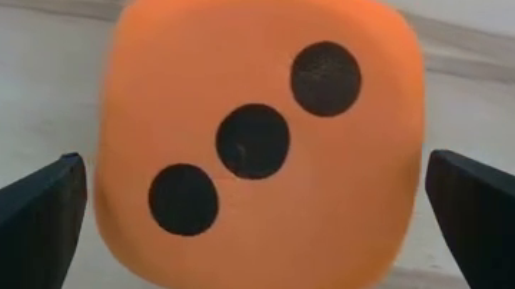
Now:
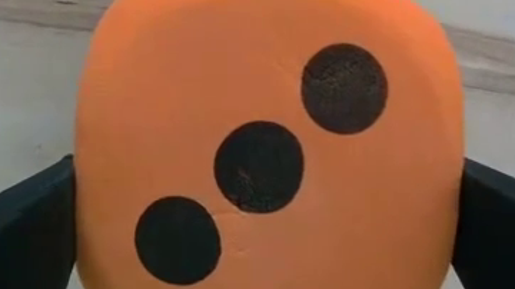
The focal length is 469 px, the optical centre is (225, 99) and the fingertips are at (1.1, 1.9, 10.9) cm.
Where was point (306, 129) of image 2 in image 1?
[293, 111]
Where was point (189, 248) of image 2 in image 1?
[193, 206]
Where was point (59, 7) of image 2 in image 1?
out of view
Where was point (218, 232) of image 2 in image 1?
[217, 194]
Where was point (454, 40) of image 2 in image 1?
[425, 30]
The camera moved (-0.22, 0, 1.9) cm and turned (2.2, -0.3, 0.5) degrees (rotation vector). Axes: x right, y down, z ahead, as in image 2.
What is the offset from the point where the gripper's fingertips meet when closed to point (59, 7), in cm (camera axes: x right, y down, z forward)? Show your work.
In image 1: out of view, so can't triangulate
Depth by eye: about 17.1 cm
Right of the camera = (x - centre x) * depth / focal length = (59 - 225) * 17.1 / 469 = -6.1 cm
Down from the camera = (y - centre y) * depth / focal length = (7 - 99) * 17.1 / 469 = -3.4 cm
Offset = (right, down, depth) - fingertips = (-6.1, -3.4, 17.1) - (1.1, 1.9, 10.9) = (-7.2, -5.3, 6.2) cm
Is that point where the fingertips would close? no
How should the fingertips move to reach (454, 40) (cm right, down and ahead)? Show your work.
In image 1: (425, 30)
Lens distortion: small
Corrected for the turn = (425, 30) rotated by (-2.2, 0.3, -0.5) degrees = (426, 46)
Parallax in x = 426 - 454 = -28 px
Pixels from centre = 426 - 225 = 201 px
Depth = (focal length * move right - pixels from centre * move ahead) / parallax = (469 * (-0.22) - 201 * 1.9) / (-28) = (-103.18 - 381.9) / (-28) = -485.08 / (-28) = 17.3 cm
Right of the camera = (x - centre x) * depth / focal length = (454 - 225) * 17.3 / 469 = 8.4 cm
Down from the camera = (y - centre y) * depth / focal length = (40 - 99) * 17.3 / 469 = -2.2 cm
Offset = (right, down, depth) - fingertips = (8.4, -2.2, 17.3) - (1.1, 1.9, 10.9) = (7.3, -4.1, 6.4) cm
Is that point where the fingertips would close? no
